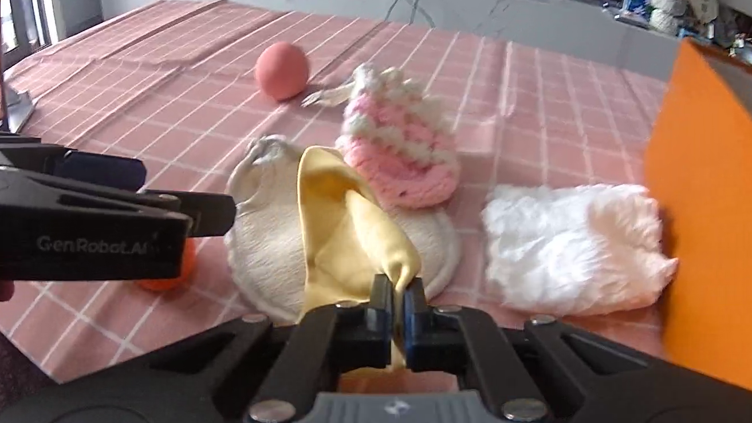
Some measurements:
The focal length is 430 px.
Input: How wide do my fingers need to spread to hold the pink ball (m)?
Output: 0.052 m.
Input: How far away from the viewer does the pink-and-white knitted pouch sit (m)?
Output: 0.255 m.
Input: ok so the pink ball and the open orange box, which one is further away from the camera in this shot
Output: The pink ball.
